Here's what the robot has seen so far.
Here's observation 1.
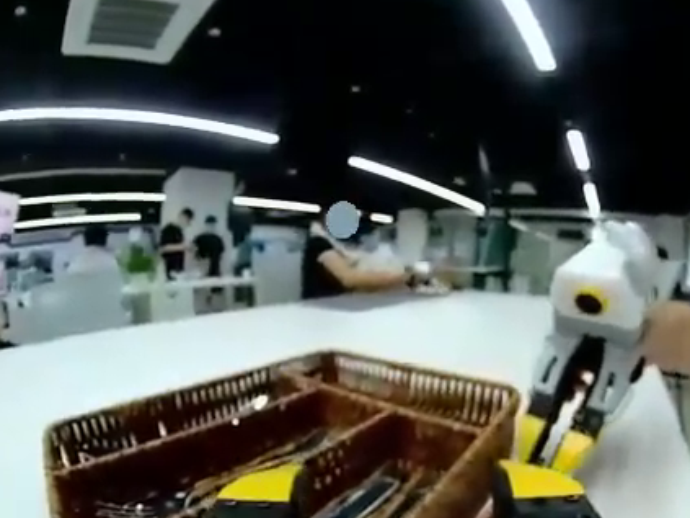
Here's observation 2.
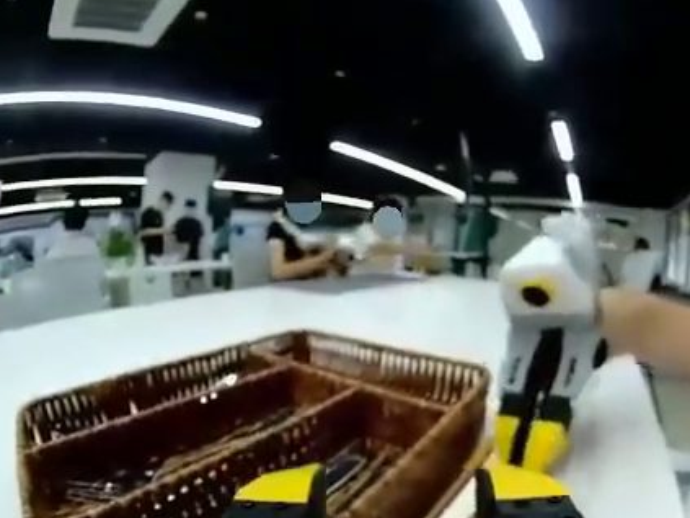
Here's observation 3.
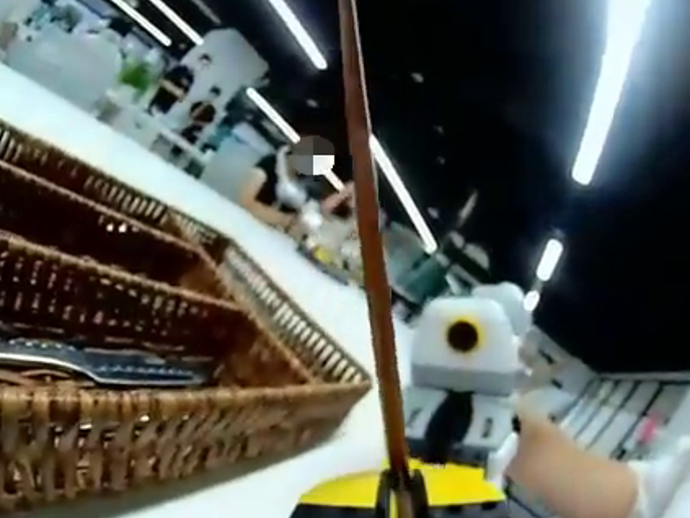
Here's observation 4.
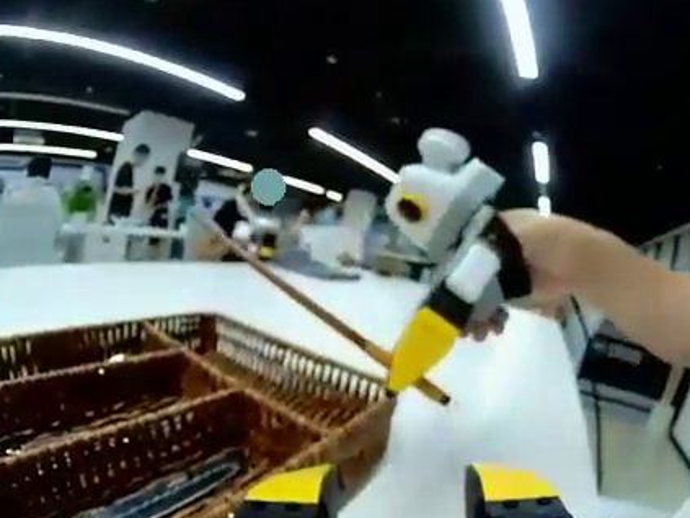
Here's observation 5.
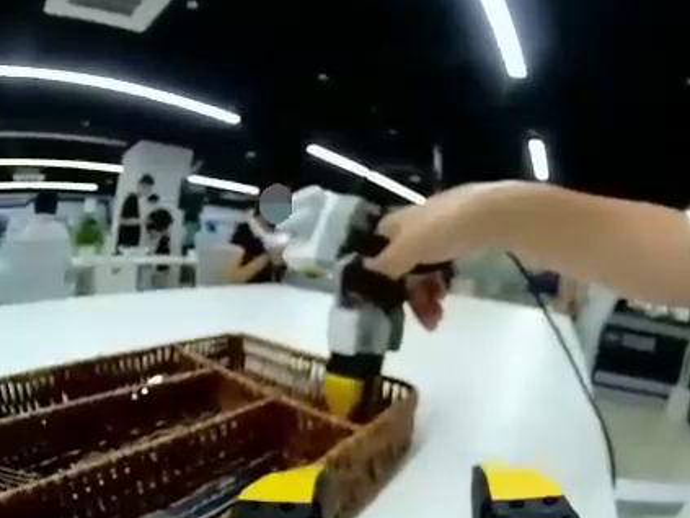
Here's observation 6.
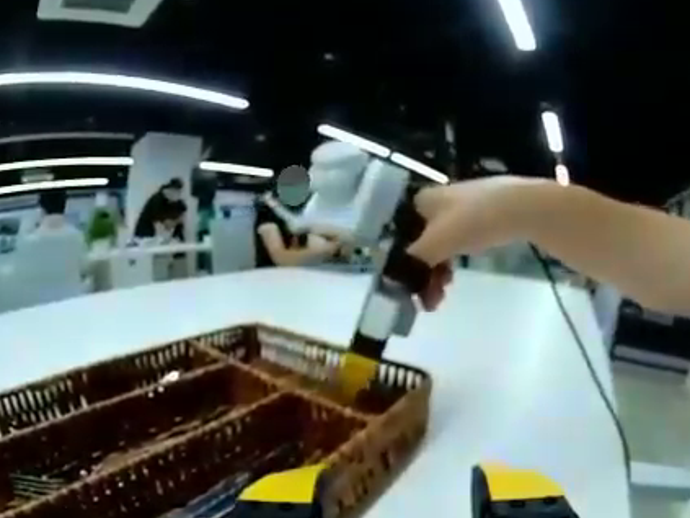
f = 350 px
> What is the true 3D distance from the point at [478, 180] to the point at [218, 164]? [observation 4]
14.8 feet
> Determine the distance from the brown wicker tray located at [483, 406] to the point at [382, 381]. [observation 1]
0.4 feet
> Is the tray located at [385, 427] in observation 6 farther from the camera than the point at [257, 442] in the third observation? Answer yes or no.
yes
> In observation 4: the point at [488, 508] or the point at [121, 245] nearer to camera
the point at [488, 508]
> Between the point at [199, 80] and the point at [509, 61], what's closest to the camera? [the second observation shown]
the point at [509, 61]
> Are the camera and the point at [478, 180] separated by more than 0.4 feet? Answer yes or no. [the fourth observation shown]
yes
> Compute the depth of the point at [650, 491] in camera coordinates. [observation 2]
0.4 feet
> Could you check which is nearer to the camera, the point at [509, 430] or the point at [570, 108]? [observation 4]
the point at [509, 430]
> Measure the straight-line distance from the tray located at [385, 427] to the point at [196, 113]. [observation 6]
15.9 feet
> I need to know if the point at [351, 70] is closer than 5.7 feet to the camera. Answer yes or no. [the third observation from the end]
no
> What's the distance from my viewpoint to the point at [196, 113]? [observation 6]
13.3 feet
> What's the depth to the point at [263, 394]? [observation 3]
0.4 feet
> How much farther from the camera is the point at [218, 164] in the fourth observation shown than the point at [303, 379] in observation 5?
12.6 feet
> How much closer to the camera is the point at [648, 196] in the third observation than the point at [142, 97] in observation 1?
2.8 feet
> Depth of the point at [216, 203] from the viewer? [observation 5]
13.7 feet
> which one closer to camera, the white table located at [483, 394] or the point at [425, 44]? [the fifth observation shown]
the white table located at [483, 394]
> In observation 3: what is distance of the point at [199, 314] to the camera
0.7 feet
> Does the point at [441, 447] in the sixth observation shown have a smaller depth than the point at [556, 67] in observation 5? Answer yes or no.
yes
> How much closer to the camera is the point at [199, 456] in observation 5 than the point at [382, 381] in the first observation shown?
0.6 feet
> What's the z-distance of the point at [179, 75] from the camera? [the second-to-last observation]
9.9 feet
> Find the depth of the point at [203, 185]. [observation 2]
13.0 feet
